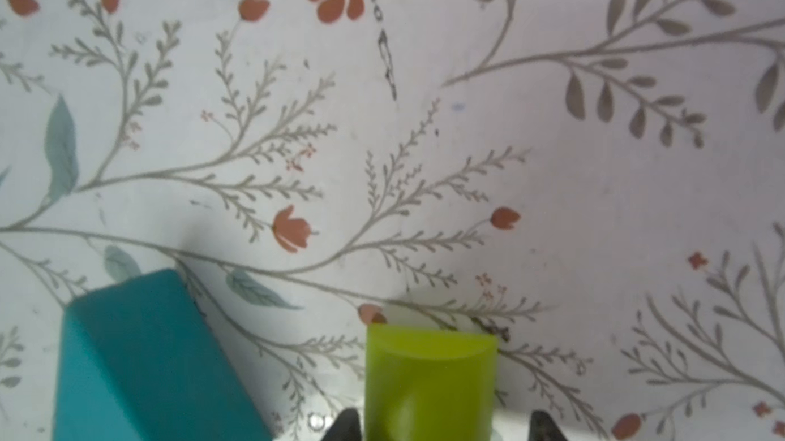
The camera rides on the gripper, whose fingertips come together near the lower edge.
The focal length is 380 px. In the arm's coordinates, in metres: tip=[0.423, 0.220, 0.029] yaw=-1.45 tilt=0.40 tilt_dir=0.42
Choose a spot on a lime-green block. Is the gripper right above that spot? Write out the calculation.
Lime-green block: at (430, 397)
Spot straight below the gripper: (446, 435)
Error right in the image ≈ -0.002 m
Error up in the image ≈ 0.014 m
Image right, in the arm's axes = (cos(yaw), sin(yaw)) = (cos(-1.45), sin(-1.45)) = (0.121, -0.993)
Image up, in the arm's axes = (-sin(yaw), cos(yaw)) = (0.993, 0.121)
Move = error right × image right + error up × image up = -0.002 × (0.121, -0.993) + 0.014 × (0.993, 0.121) = (0.014, 0.004) m
Target = tip + move = (0.423, 0.220) + (0.014, 0.004) = (0.437, 0.224) m
Length of the move = √(0.014² + 0.004²) = 0.015 m
Lined up (within 0.02 m)? 0.015 < 0.02, so yes
